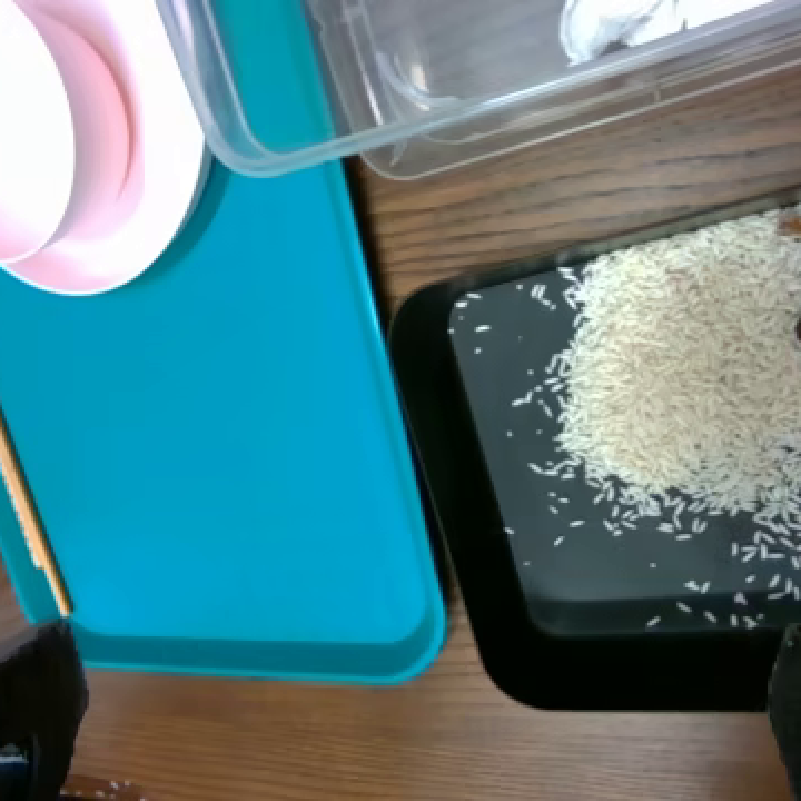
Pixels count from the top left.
Can you confirm the big teal serving tray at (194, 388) lies to the right of the end effector?
A. No B. Yes
A
Robot, how far forward along the gripper's axis is the big teal serving tray from your fingertips?
A. 273 mm B. 477 mm
A
